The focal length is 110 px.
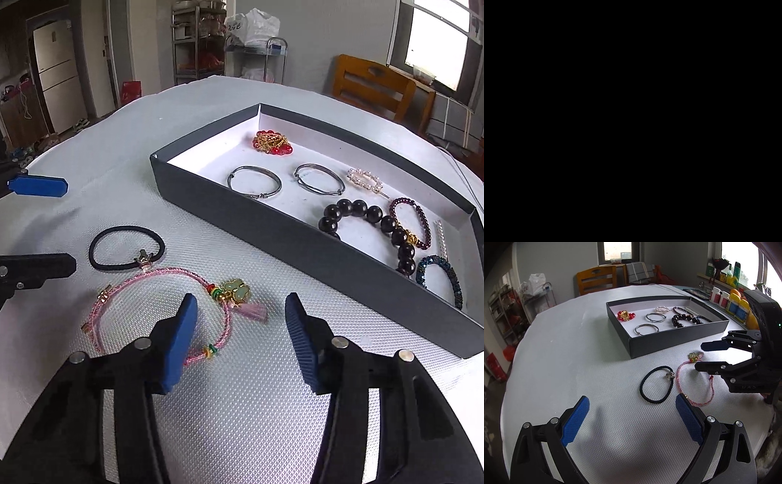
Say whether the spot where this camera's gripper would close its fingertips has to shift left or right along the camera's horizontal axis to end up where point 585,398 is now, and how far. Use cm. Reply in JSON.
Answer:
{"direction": "left", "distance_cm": 4.8}

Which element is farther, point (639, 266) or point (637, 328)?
point (639, 266)

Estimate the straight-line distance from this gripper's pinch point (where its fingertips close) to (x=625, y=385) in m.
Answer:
0.024

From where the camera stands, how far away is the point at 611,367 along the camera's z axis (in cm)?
17.2

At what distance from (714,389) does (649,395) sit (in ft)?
0.338

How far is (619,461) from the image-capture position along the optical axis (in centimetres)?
9.0

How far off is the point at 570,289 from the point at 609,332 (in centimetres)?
117.2

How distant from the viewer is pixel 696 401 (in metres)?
0.131

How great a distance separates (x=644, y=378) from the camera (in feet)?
0.511

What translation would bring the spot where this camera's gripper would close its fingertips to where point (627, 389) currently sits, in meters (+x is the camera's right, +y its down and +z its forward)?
(-0.007, -0.003, 0.017)

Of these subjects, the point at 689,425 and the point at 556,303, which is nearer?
the point at 689,425

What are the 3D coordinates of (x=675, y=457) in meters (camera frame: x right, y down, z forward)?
(0.046, 0.101, 0.089)

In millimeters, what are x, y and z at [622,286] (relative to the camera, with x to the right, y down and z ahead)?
(-113, -844, 1024)

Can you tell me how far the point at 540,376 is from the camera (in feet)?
0.529

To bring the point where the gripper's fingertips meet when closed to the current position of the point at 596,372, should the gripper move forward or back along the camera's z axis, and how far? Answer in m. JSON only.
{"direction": "forward", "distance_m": 0.035}

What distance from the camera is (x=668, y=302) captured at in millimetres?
307

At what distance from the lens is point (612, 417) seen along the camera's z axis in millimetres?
124

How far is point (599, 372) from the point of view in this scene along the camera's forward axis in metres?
0.166

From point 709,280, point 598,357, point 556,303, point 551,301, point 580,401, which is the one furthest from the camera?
point 556,303

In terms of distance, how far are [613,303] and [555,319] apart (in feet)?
0.749

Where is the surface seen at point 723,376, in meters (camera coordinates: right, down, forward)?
(0.121, 0.015, 0.118)

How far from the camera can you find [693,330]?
186 millimetres

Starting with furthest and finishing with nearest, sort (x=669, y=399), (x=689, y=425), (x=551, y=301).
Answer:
(x=551, y=301) > (x=669, y=399) > (x=689, y=425)

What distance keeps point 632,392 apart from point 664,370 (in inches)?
2.34

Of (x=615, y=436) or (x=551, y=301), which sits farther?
(x=551, y=301)

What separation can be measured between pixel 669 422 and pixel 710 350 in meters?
0.151

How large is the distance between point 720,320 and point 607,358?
326mm
